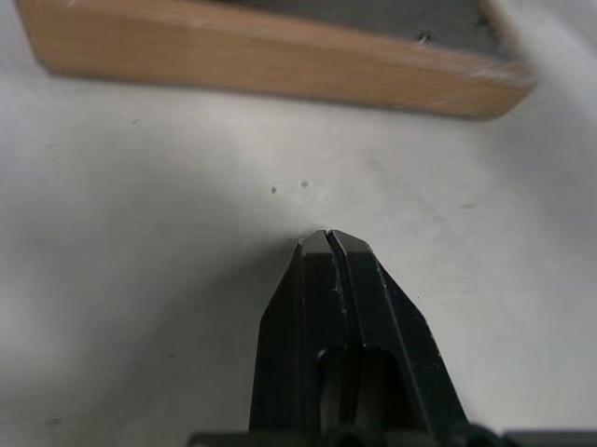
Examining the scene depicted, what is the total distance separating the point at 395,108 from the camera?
0.431 feet

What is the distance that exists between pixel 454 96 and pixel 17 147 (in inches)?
5.33

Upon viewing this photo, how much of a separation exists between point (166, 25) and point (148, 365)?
0.078 meters

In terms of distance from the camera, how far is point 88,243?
3.33 inches

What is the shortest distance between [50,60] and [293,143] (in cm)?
6.6

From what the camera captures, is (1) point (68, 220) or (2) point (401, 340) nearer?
(2) point (401, 340)

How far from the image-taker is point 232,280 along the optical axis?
0.092 metres

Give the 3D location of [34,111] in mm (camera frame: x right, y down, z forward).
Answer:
(-65, -28, 90)

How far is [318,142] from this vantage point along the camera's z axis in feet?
0.378

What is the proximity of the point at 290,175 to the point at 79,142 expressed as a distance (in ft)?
0.181

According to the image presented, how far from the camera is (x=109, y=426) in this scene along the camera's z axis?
7.3 cm

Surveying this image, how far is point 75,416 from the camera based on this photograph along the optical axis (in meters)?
0.071

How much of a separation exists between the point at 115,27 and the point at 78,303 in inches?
2.50

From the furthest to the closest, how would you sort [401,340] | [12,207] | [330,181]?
1. [330,181]
2. [12,207]
3. [401,340]

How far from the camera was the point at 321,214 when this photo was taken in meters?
0.106

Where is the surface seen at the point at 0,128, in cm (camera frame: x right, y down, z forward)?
(-7.1, -2.3, 8.7)

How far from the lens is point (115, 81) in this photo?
0.096 meters

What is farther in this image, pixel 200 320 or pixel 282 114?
pixel 282 114

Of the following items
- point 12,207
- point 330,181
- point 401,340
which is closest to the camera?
point 401,340

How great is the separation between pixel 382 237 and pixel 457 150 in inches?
2.13

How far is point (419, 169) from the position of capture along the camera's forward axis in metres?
0.127

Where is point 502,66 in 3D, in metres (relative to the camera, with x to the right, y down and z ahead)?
(0.075, -0.059, 0.134)
